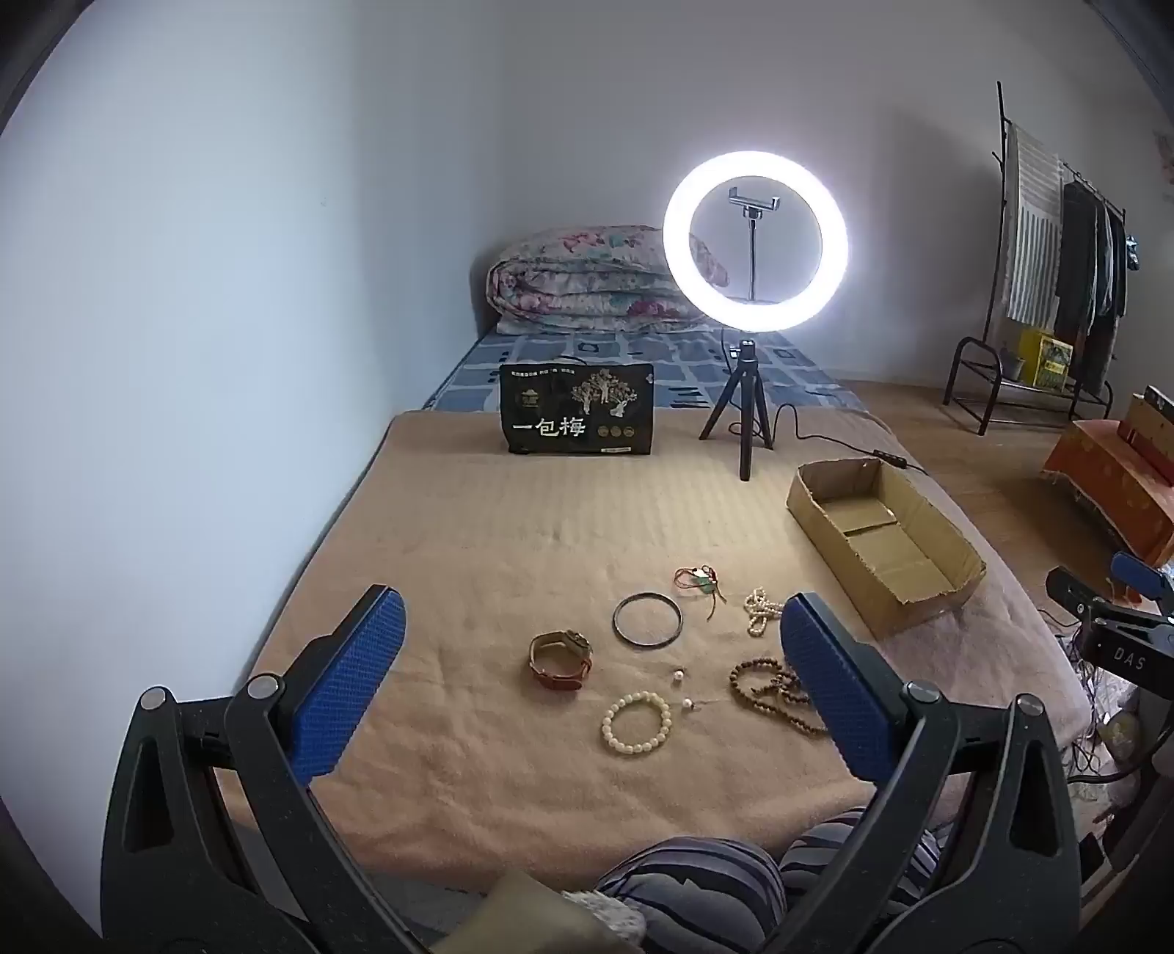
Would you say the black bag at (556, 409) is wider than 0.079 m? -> yep
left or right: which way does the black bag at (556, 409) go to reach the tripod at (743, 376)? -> right
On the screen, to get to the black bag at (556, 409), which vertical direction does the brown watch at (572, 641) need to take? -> up
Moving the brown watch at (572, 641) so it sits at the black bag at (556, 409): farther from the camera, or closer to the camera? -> farther
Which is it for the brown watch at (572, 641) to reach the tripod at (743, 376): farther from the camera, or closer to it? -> farther
